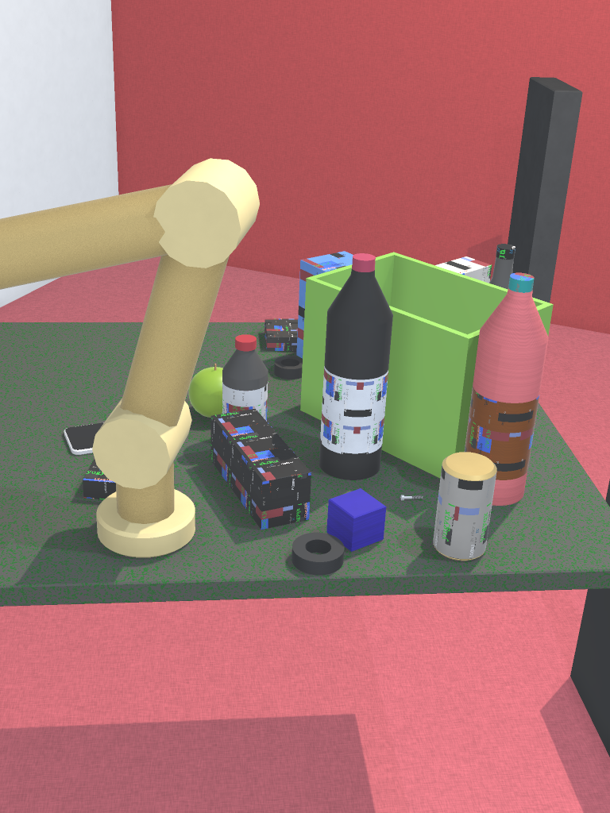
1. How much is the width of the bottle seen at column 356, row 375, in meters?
0.09
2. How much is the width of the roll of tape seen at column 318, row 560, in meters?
0.06
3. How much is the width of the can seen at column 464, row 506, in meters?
0.06
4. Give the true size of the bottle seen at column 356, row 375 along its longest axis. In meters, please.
0.32
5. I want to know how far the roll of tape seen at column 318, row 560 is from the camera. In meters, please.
1.23
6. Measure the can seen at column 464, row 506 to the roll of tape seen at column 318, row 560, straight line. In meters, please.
0.19
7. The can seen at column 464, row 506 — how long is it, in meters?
0.13
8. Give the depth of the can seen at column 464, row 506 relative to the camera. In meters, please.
1.24
